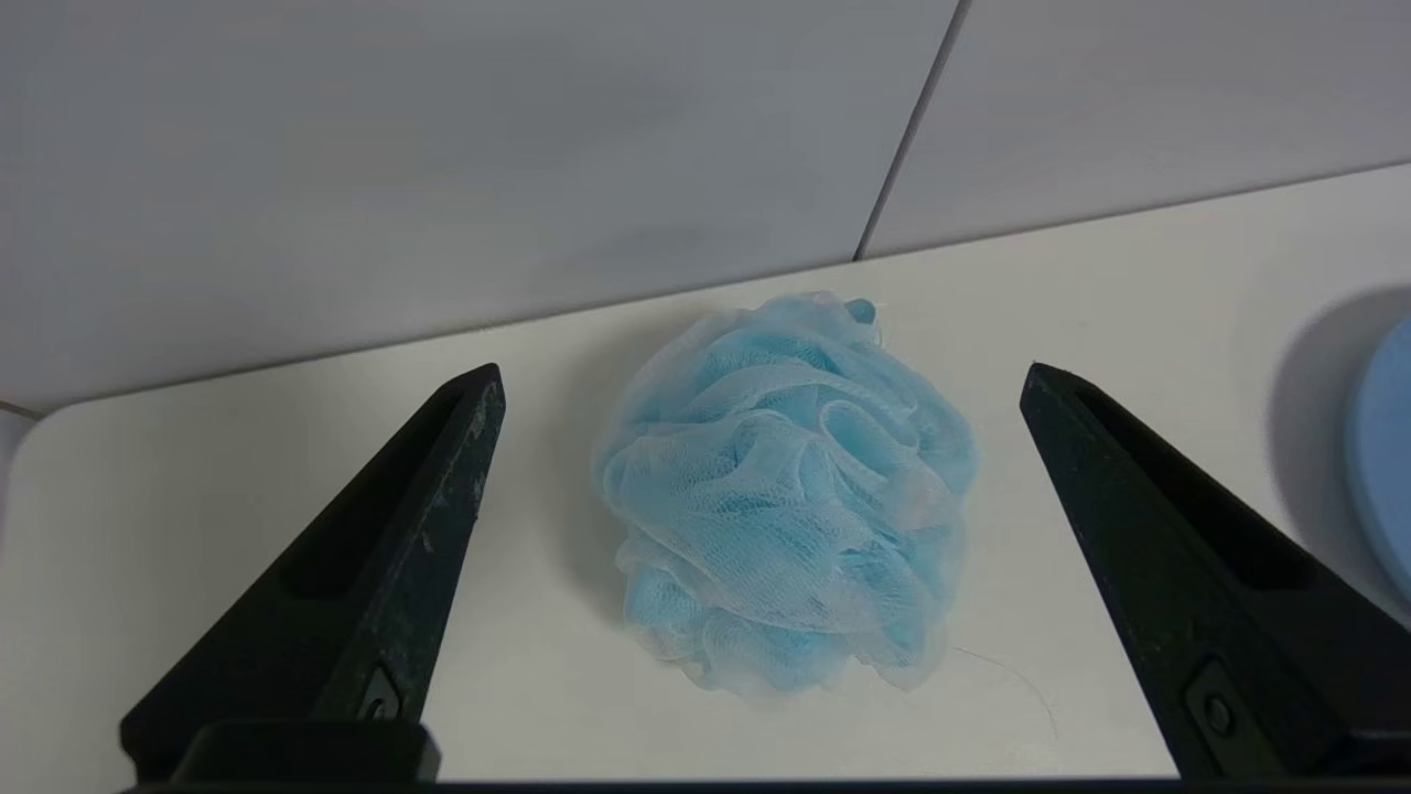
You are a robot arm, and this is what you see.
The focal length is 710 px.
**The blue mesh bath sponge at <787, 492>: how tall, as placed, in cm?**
It stands 10.6 cm high.

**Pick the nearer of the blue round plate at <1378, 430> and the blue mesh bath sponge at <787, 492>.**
Looks like the blue mesh bath sponge.

